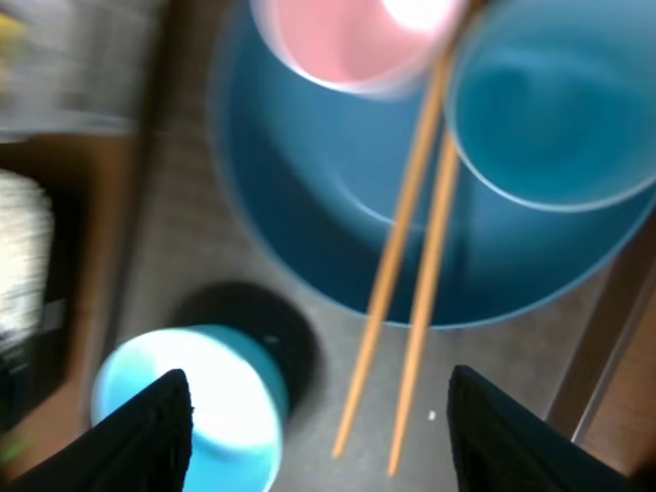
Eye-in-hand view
The distance from the camera to the spot at pixel column 179, row 424 comes out to 8.7 cm.
Of the spot at pixel column 492, row 100 and the spot at pixel column 4, row 380, the one sitting further away is the spot at pixel column 4, row 380.
Measured from the camera, the spot at pixel column 11, row 52 is 28.9 cm away.
A string stretched from the spot at pixel column 11, row 52 to the spot at pixel column 179, row 424 would measure 32.1 cm.
Along the optical axis, the spot at pixel column 11, row 77 is offset behind the spot at pixel column 520, row 440 by 22.8 cm.
